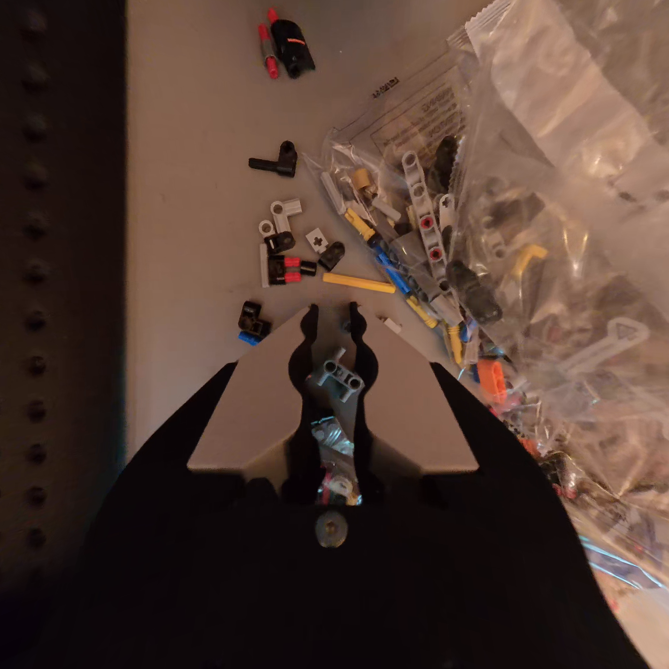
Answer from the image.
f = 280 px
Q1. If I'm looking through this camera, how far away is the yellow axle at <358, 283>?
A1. About 15.0cm from the camera.

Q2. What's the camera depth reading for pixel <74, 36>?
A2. The depth is 13.0cm.

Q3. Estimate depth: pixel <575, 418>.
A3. Somewhere near 14.0cm.

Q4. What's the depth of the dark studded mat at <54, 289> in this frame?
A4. I'd estimate 13.4cm.

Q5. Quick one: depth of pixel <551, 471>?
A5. Maybe 14.6cm.

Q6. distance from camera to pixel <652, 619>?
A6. I'd estimate 12.7cm.

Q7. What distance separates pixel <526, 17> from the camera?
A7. Somewhere near 14.0cm.

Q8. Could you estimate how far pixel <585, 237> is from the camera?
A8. Its depth is about 14.1cm.

